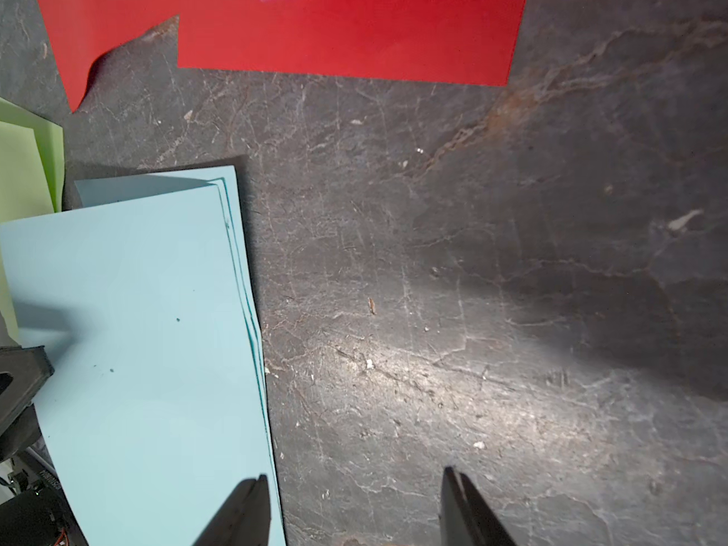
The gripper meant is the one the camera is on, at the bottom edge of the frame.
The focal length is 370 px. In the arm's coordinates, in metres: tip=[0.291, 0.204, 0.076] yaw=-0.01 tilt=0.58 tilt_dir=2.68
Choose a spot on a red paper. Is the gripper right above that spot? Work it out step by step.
Red paper: at (373, 26)
Where the gripper would land: (434, 397)
Error right in the image ~ -0.027 m
Error up in the image ~ 0.129 m
Image right, in the arm's axes = (cos(yaw), sin(yaw)) = (cos(-0.01), sin(-0.01)) = (1.000, -0.010)
Image up, in the arm's axes = (-sin(yaw), cos(yaw)) = (0.010, 1.000)
Move = error right * image right + error up * image up = -0.027 * (1.000, -0.010) + 0.129 * (0.010, 1.000) = (-0.026, 0.129) m
Target = tip + move = (0.291, 0.204) + (-0.026, 0.129) = (0.265, 0.333) m
Distance to move = sqrt((-0.026)**2 + 0.129**2) = 0.132 m
Lined up (within 0.02 m)? 0.132 >= 0.02, so no
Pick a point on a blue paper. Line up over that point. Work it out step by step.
Blue paper: at (128, 278)
Where the gripper would land: (434, 397)
Error right in the image ~ -0.181 m
Error up in the image ~ 0.031 m
Image right, in the arm's axes = (cos(yaw), sin(yaw)) = (cos(-0.01), sin(-0.01)) = (1.000, -0.010)
Image up, in the arm's axes = (-sin(yaw), cos(yaw)) = (0.010, 1.000)
Move = error right * image right + error up * image up = -0.181 * (1.000, -0.010) + 0.031 * (0.010, 1.000) = (-0.181, 0.033) m
Target = tip + move = (0.291, 0.204) + (-0.181, 0.033) = (0.110, 0.237) m
Distance to move = sqrt((-0.181)**2 + 0.033**2) = 0.184 m
Already lined up (within 0.02 m)? 0.184 >= 0.02, so no
